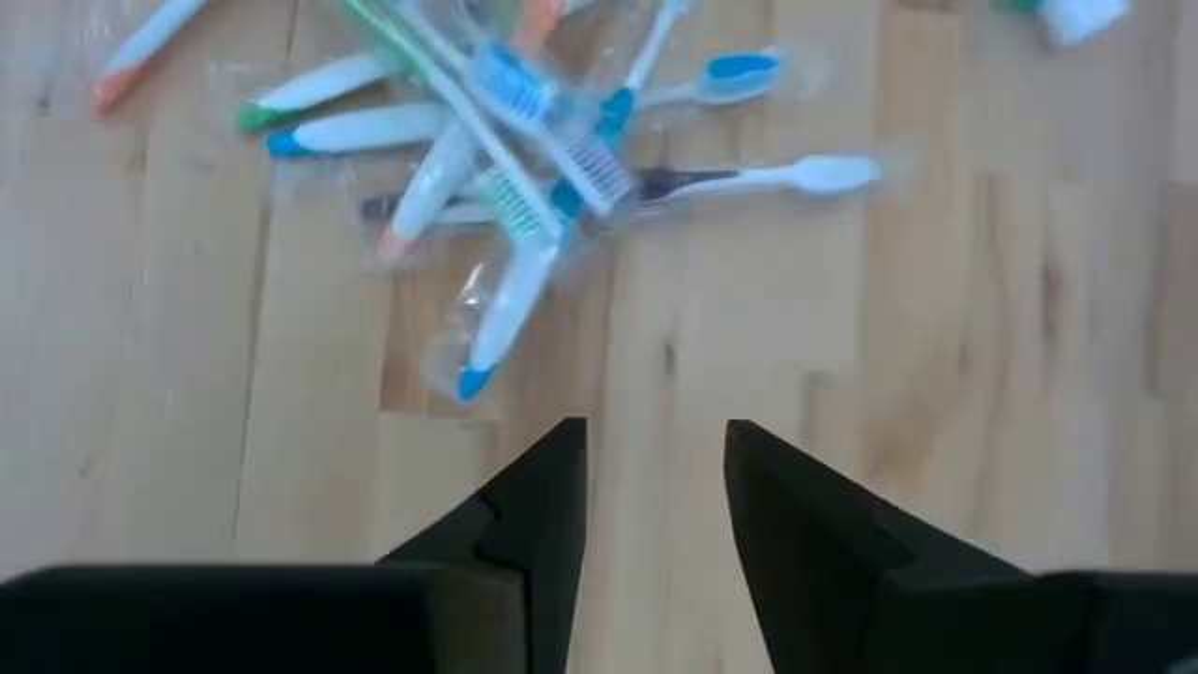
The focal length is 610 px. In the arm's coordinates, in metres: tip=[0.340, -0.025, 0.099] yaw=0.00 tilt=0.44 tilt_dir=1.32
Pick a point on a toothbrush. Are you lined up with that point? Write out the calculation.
Toothbrush: at (397, 124)
Going straight down, the gripper lands at: (592, 413)
Offset right in the picture ≈ -0.069 m
Offset up in the picture ≈ 0.101 m
Picture right, in the arm's axes = (cos(yaw), sin(yaw)) = (cos(0.00), sin(0.00)) = (1.000, 0.000)
Picture up, in the arm's axes = (-sin(yaw), cos(yaw)) = (0.000, 1.000)
Move = offset right × picture right + offset up × picture up = -0.069 × (1.000, 0.000) + 0.101 × (0.000, 1.000) = (-0.069, 0.101) m
Target = tip + move = (0.340, -0.025) + (-0.069, 0.101) = (0.271, 0.076) m
Distance to move = √((-0.069)² + 0.101²) = 0.122 m
Lined up (within 0.02 m)? 0.122 ≥ 0.02, so no
